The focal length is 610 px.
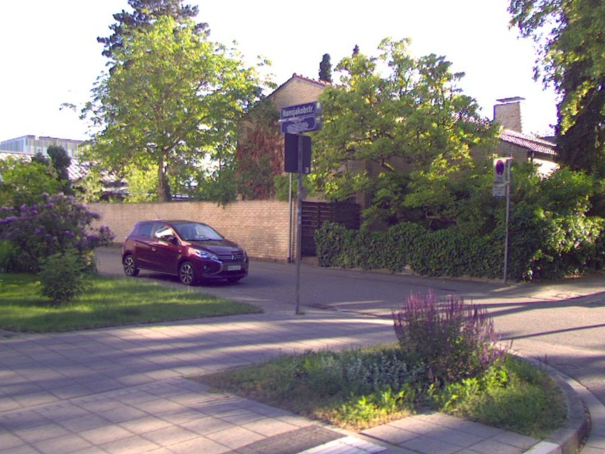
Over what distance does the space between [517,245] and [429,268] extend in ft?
8.23

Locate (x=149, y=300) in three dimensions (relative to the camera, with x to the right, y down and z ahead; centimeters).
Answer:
(-249, 115, 968)

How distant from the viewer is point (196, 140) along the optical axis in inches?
1029

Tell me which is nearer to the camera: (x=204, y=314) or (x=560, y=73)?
(x=204, y=314)

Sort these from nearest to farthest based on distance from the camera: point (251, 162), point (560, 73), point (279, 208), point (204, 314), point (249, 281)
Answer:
point (204, 314) → point (249, 281) → point (560, 73) → point (279, 208) → point (251, 162)

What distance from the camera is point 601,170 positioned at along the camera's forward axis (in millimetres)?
22267

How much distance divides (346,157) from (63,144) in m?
21.7

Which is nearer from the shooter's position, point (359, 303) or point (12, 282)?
point (12, 282)

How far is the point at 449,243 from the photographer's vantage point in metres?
17.0

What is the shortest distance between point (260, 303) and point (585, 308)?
20.0ft

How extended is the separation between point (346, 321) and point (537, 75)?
1321 centimetres

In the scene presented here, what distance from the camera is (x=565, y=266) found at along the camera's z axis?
58.2 ft

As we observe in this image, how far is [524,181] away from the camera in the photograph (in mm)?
16936

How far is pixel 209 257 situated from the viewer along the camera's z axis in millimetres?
13843

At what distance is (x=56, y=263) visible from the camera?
860cm

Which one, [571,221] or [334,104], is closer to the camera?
[571,221]

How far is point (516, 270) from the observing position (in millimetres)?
15929

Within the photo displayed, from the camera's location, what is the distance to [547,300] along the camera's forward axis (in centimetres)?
1292

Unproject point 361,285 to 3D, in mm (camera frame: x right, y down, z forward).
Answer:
(1410, 1361, 15036)

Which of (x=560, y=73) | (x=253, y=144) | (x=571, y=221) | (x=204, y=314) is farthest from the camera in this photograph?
(x=253, y=144)

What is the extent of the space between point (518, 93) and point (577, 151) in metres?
37.6

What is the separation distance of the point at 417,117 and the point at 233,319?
9400 millimetres

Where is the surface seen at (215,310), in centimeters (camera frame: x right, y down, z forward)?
(-134, 122, 914)
